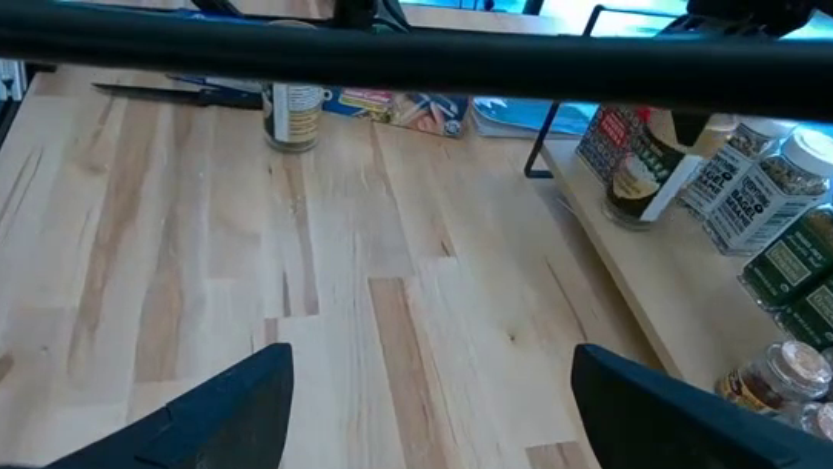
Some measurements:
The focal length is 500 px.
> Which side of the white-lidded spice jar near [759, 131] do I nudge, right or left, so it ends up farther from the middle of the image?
left
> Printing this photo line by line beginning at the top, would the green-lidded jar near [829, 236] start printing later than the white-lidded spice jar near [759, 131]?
yes
